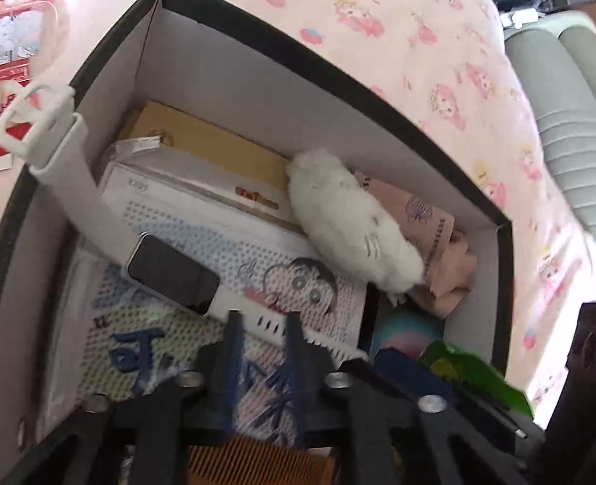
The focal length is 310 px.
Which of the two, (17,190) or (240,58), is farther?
(240,58)

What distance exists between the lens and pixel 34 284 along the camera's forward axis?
8.0cm

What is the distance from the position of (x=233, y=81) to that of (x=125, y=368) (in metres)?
0.143

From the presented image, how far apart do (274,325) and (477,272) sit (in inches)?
7.61

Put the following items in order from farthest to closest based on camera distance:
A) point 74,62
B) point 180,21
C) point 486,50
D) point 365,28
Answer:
point 486,50 > point 365,28 > point 74,62 > point 180,21

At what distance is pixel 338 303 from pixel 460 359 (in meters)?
0.095

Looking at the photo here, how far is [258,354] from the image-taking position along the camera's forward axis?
148 mm

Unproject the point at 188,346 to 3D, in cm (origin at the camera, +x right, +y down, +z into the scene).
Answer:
(-5.0, 4.8, 13.1)

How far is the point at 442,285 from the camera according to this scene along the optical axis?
0.647ft

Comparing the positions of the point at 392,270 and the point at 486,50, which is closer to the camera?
the point at 392,270

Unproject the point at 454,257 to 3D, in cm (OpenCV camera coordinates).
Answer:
(11.5, 1.0, 20.5)

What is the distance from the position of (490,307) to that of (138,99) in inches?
11.67

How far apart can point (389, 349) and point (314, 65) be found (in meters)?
0.163

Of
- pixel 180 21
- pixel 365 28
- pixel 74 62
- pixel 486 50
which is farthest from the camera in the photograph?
pixel 486 50

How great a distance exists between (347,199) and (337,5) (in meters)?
0.310

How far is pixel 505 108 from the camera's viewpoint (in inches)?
18.40

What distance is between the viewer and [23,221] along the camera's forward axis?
0.060 meters

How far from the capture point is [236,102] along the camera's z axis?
14.7cm

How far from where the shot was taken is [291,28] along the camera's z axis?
9.74 inches

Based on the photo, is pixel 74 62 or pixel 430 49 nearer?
pixel 74 62

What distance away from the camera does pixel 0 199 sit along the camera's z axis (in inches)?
4.13

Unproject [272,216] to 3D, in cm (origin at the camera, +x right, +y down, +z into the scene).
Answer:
(-1.4, -1.4, 16.7)

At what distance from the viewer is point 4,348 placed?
0.194 ft
